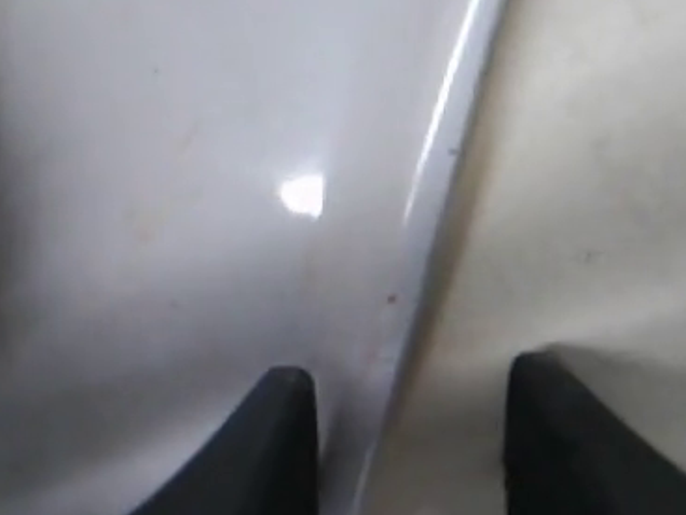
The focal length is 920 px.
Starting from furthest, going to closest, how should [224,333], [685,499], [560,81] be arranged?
[224,333]
[560,81]
[685,499]

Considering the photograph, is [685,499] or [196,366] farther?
[196,366]

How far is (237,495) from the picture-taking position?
0.08 m

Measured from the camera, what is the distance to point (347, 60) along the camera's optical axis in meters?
0.13

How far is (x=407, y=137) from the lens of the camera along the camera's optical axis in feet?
0.41

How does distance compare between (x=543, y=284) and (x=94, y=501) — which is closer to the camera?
(x=543, y=284)

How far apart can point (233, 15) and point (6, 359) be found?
7.3 cm

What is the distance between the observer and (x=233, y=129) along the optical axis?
137 mm

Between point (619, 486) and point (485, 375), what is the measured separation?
0.145ft

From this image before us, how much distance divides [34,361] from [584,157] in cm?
9.9

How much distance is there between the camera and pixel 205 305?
0.464 feet

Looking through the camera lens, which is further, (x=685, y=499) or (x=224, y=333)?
(x=224, y=333)

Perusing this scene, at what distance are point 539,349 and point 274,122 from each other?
0.05 meters

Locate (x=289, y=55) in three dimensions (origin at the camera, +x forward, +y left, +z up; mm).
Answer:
(132, 8, 29)

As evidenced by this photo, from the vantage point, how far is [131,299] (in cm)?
14.7

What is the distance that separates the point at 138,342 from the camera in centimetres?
14.9

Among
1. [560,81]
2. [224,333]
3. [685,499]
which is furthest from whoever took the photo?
[224,333]

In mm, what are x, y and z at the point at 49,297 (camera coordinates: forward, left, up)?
(154, 48, -6)

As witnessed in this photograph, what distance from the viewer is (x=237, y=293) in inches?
5.48

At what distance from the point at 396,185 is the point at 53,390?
2.89 inches

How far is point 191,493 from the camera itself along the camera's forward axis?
3.36 inches

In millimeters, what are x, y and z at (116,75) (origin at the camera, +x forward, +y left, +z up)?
(144, 35, 28)

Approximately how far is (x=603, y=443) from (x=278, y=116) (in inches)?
2.65
